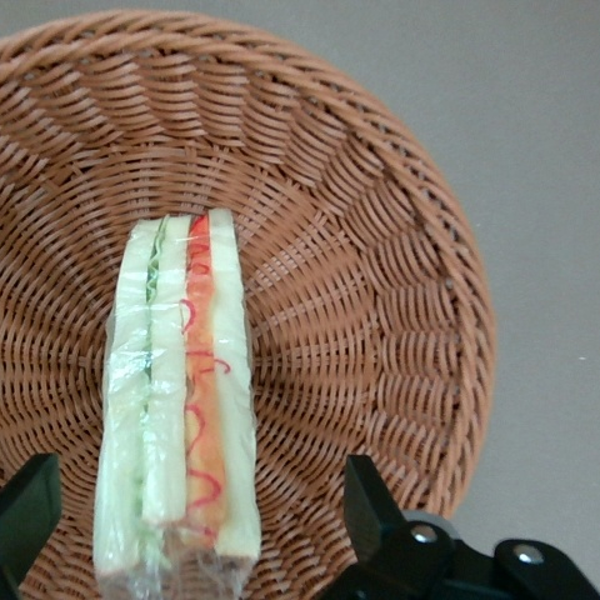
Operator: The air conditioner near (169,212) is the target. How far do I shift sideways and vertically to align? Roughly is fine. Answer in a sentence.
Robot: I can't answer that: there isn't an air conditioner in the photo.
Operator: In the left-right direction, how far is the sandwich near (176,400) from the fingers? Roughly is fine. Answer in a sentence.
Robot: The TCP must translate sideways to align with the sandwich near (176,400), by 1cm to the left.
